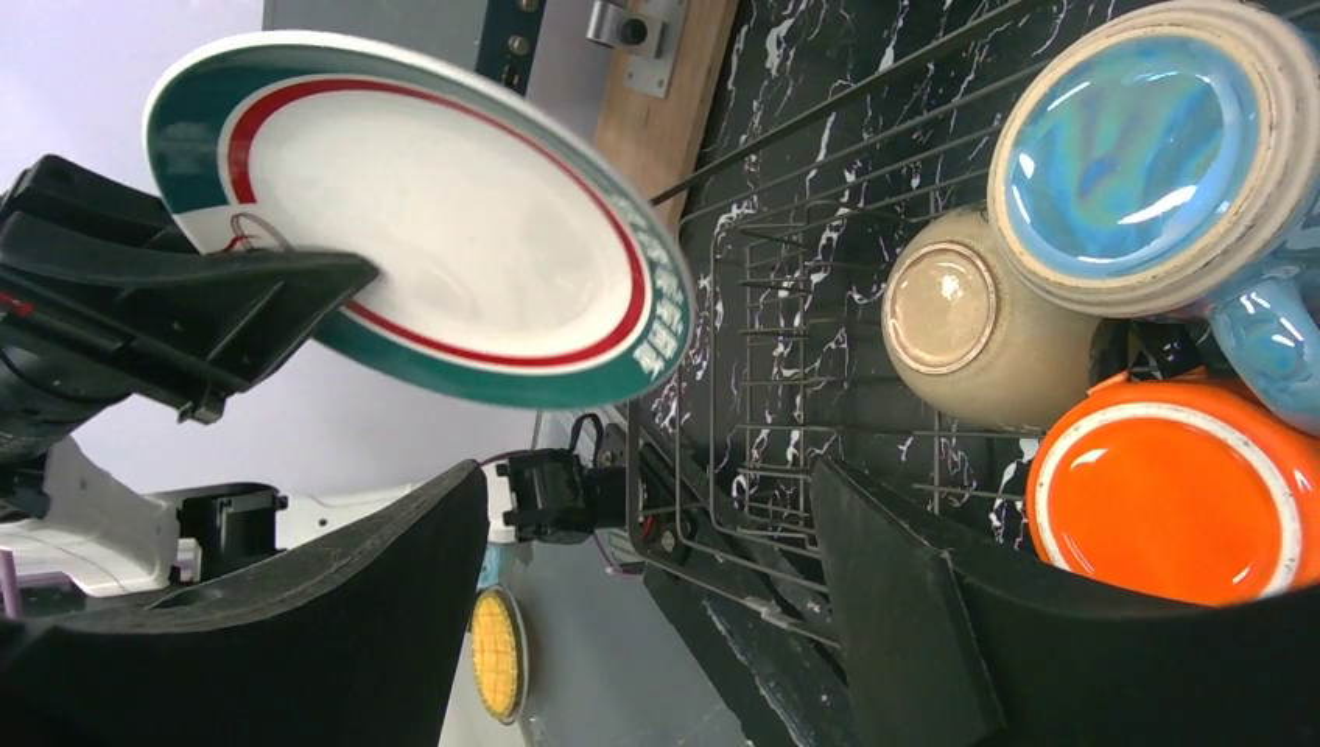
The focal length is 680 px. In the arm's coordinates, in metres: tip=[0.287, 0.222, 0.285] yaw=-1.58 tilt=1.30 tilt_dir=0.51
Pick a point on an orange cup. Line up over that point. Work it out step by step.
Orange cup: pixel (1176, 475)
Spot straight below the gripper: (1042, 457)
Error right in the picture ~ 0.039 m
Error up in the picture ~ -0.006 m
Picture right, in the arm's axes = (cos(yaw), sin(yaw)) = (cos(-1.58), sin(-1.58)) = (-0.009, -1.000)
Picture up, in the arm's axes = (-sin(yaw), cos(yaw)) = (1.000, -0.009)
Move = error right * picture right + error up * picture up = 0.039 * (-0.009, -1.000) + (-0.006) * (1.000, -0.009) = (-0.006, -0.039) m
New position = tip + move = (0.287, 0.222) + (-0.006, -0.039) = (0.281, 0.183) m
Length of the move = sqrt((-0.006)**2 + (-0.039)**2) = 0.039 m
Lined up before the move (within 0.02 m)? 0.039 >= 0.02, so no
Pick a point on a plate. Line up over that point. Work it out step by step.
Plate: pixel (332, 143)
Spot straight below the gripper: (1042, 457)
Error right in the picture ~ -0.111 m
Error up in the picture ~ 0.108 m
Picture right, in the arm's axes = (cos(yaw), sin(yaw)) = (cos(-1.58), sin(-1.58)) = (-0.009, -1.000)
Picture up, in the arm's axes = (-sin(yaw), cos(yaw)) = (1.000, -0.009)
Move = error right * picture right + error up * picture up = -0.111 * (-0.009, -1.000) + 0.108 * (1.000, -0.009) = (0.109, 0.110) m
New position = tip + move = (0.287, 0.222) + (0.109, 0.110) = (0.396, 0.332) m
Length of the move = sqrt(0.109**2 + 0.110**2) = 0.155 m
Lined up before the move (within 0.02 m)? 0.155 >= 0.02, so no
